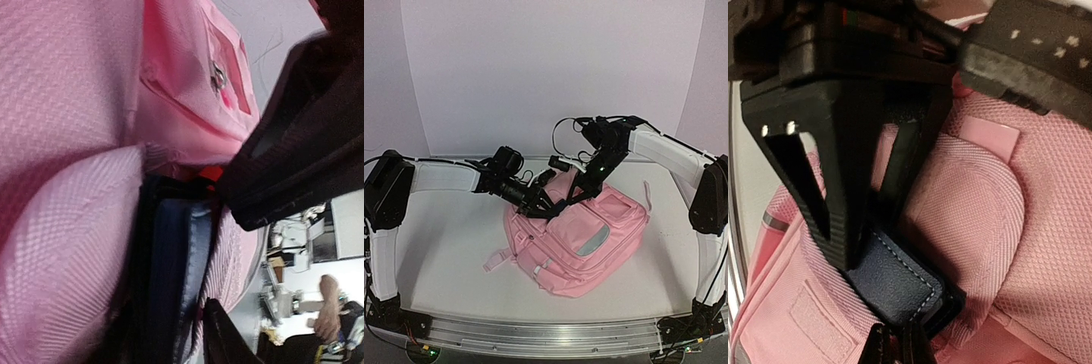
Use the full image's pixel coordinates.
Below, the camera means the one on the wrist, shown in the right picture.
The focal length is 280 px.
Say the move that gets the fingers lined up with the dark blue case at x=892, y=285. 0.2 inches to the left, 0.3 inches up
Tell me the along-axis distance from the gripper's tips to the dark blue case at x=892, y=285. Roughly 0.7 inches
